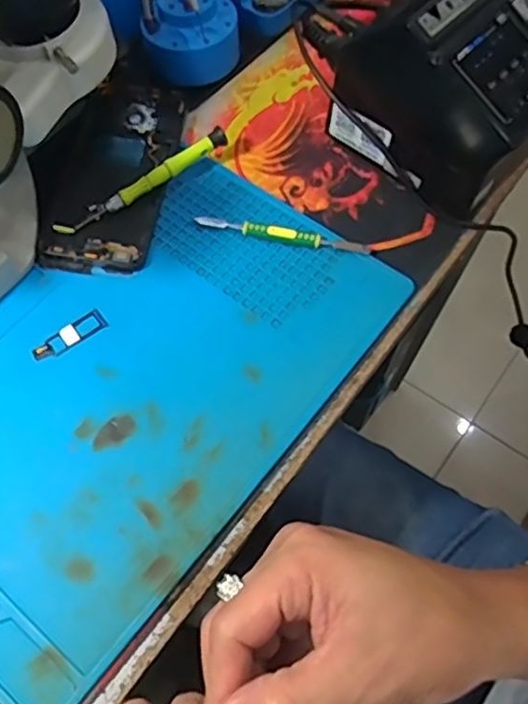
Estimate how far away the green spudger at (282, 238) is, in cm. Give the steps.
Edges: (194, 217), (371, 252)
True size: about 12.5 cm
Apparent size = sqrt((371 - 194)^2 + (252 - 217)^2) = 180 px
Focal length: about 630 px
Distance from the camera = focal length * true size / apparent size = 630 * 12.5 / 180 = 43.8 cm
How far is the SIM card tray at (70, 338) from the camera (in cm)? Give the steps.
Edges: (33, 358), (102, 316)
True size: about 5.3 cm
Apparent size = sqrt((102 - 33)^2 + (358 - 316)^2) = 81 px
Distance from the camera = focal length * true size / apparent size = 630 * 5.3 / 81 = 41.2 cm
